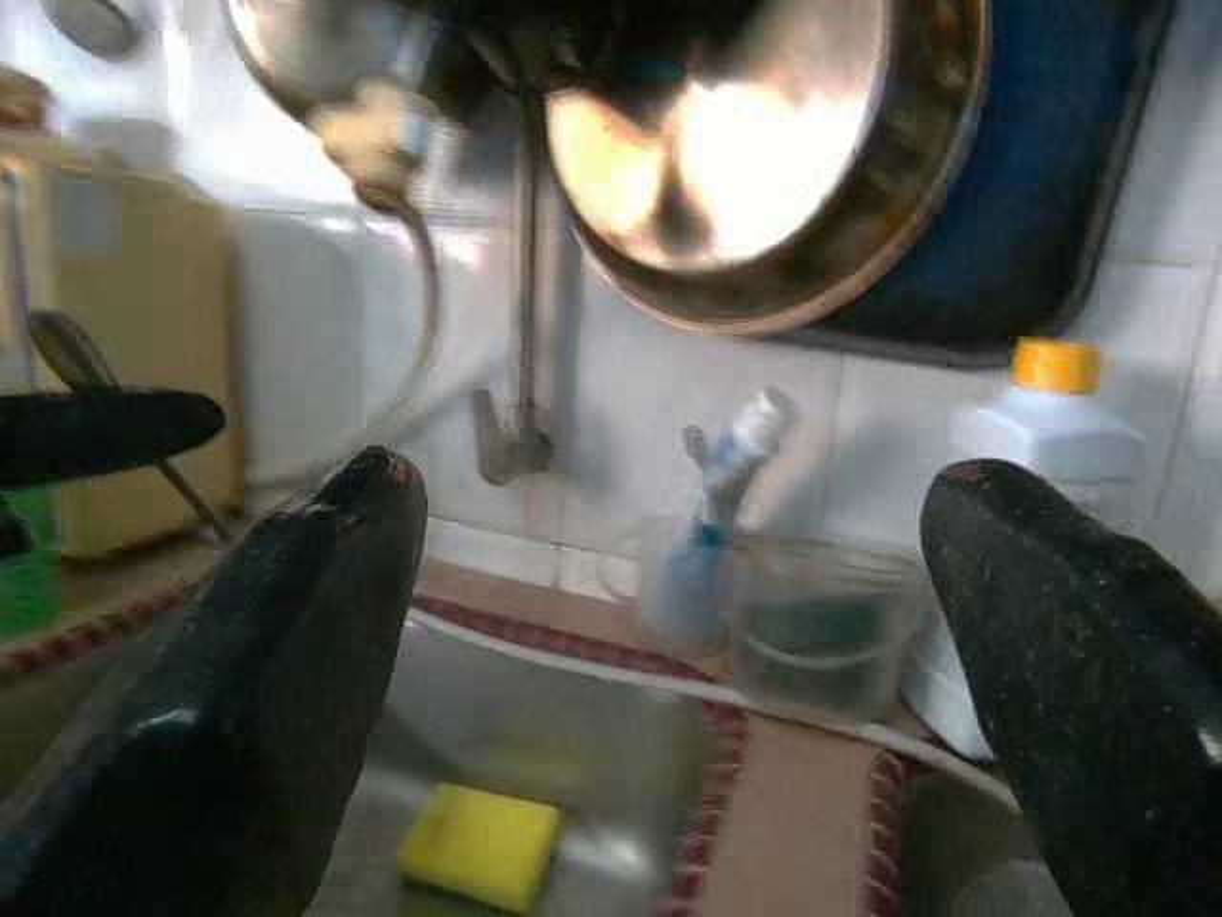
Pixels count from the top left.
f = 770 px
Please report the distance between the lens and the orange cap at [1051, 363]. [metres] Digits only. 0.404
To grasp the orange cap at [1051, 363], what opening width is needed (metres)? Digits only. 0.027
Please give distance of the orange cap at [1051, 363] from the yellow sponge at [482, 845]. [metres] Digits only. 0.462
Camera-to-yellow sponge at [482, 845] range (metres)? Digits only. 0.519
